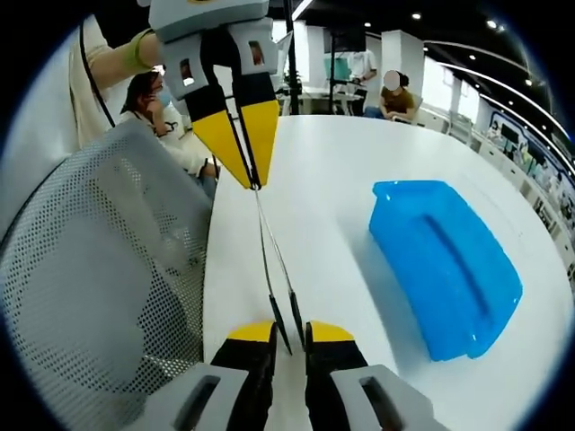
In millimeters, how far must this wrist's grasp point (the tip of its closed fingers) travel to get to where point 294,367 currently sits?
38

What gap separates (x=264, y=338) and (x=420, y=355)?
123 mm

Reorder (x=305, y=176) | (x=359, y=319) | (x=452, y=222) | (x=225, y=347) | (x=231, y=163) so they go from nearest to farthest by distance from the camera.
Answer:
1. (x=225, y=347)
2. (x=231, y=163)
3. (x=359, y=319)
4. (x=452, y=222)
5. (x=305, y=176)

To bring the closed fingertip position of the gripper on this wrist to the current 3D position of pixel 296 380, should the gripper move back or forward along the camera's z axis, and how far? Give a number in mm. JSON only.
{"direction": "back", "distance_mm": 29}

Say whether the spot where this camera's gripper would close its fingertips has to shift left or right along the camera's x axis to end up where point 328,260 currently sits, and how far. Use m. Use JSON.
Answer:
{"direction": "right", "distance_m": 0.030}

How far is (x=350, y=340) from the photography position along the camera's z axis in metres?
0.077

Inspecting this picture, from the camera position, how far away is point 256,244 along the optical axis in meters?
0.180

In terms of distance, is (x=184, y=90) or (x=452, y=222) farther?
(x=452, y=222)

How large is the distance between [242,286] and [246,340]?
7.7 cm

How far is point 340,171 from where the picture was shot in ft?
0.922

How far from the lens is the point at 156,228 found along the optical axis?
155mm

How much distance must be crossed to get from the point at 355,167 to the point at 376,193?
158 millimetres

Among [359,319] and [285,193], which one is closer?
[359,319]

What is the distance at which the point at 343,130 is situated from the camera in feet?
1.488

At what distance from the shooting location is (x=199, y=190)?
0.219m

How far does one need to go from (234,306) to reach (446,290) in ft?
0.502

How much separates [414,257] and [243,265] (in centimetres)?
14.2

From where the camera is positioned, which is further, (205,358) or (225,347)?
(205,358)

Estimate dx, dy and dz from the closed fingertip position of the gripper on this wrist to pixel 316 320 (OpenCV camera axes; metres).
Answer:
(0.016, 0.005, 0.002)

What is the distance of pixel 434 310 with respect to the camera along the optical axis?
3.78 inches

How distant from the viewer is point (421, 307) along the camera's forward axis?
111mm

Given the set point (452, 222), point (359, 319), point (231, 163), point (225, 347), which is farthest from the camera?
point (452, 222)

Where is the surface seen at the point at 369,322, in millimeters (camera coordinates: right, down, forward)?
(60, 71, 123)

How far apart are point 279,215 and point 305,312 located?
11.1cm

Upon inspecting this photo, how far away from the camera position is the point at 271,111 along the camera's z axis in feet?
0.281

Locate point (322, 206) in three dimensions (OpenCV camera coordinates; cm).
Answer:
(3.7, -2.8, 21.9)

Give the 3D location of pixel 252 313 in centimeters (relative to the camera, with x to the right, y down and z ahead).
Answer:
(-2.9, 6.4, 13.2)
